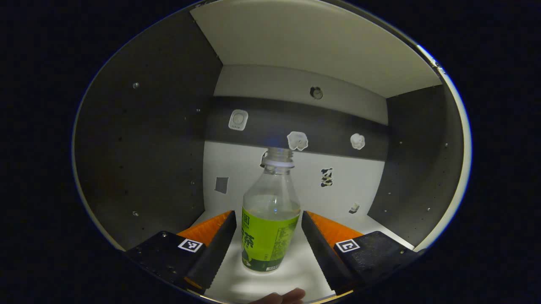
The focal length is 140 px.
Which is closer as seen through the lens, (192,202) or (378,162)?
(192,202)

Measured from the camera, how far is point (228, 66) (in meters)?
0.24

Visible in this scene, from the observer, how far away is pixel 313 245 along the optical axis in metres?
0.09

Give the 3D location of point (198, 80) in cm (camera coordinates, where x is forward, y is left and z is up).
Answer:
(18.1, 12.6, 14.7)

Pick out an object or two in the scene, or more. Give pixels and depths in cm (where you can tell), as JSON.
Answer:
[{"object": "bottle", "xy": [270, 223], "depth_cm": 10.2}, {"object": "pale cabinet floor", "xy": [236, 287]}]

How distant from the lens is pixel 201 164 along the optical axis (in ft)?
0.84

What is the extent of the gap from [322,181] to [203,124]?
281 mm

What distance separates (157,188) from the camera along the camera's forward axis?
0.407ft

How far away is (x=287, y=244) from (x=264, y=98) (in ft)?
0.91

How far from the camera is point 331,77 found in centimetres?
25.7

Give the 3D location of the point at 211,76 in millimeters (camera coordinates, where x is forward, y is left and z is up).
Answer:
(217, 121, 182)

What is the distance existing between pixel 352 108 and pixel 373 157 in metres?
0.15

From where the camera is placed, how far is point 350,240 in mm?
66

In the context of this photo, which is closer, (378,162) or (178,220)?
(178,220)

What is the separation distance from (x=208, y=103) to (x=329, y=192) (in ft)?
1.11

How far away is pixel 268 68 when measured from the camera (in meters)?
0.25

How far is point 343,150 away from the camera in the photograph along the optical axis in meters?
0.27
